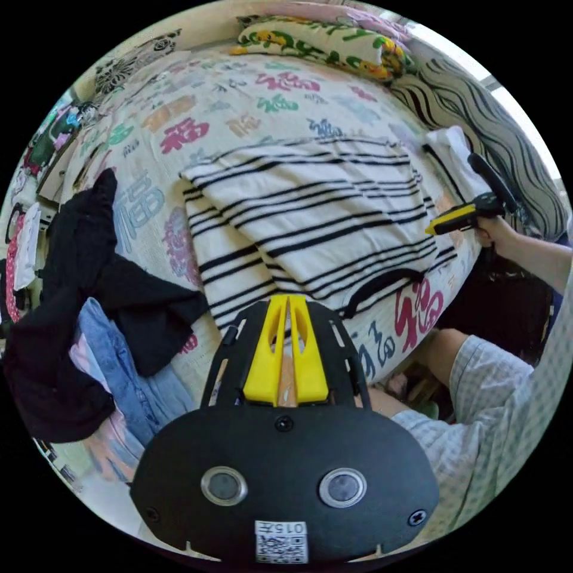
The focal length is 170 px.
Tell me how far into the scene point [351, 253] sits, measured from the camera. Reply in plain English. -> Depth: 26 cm.
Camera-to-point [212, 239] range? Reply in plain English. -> About 23 cm.
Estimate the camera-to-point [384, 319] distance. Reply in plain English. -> I'd estimate 28 cm.
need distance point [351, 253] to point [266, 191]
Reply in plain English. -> I'd say 17 cm.
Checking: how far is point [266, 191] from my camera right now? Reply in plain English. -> Somewhere near 23 cm.
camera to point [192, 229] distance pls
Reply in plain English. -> Approximately 22 cm.
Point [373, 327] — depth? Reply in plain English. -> I'd estimate 28 cm.
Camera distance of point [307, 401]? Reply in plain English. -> Maybe 6 cm.
